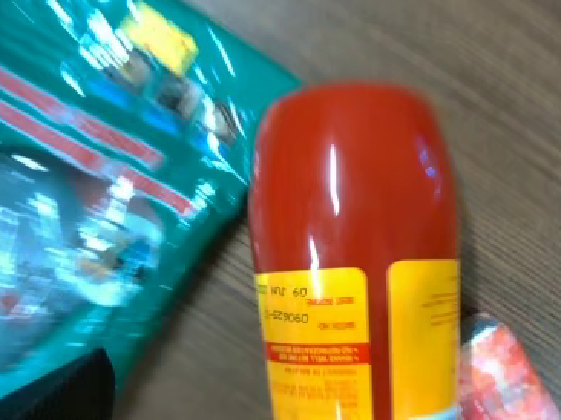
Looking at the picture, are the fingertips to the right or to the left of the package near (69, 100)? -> right
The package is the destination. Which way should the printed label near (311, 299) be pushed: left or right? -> left
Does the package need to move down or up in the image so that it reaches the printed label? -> down
